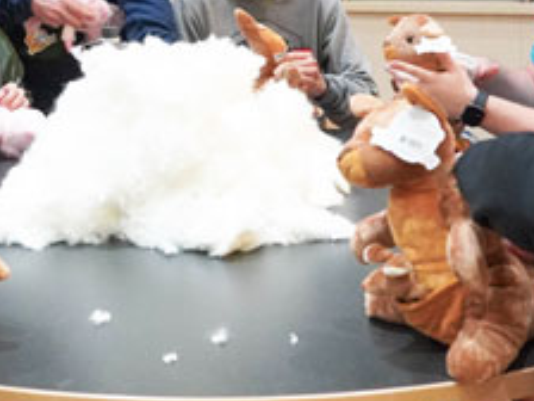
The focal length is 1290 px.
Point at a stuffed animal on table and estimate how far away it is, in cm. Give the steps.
Location: (446, 247)
Edges: (358, 125), (518, 352)
Size in pixels = sqrt((518 - 358)**2 + (352 - 125)**2) = 278 px
Physical size ~ 33.2 cm
Depth = focal length * physical size / size in pixels = 1290 * 33.2 / 278 = 154.1 cm
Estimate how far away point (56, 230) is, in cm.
197.3
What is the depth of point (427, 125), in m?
1.543
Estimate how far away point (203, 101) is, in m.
1.973
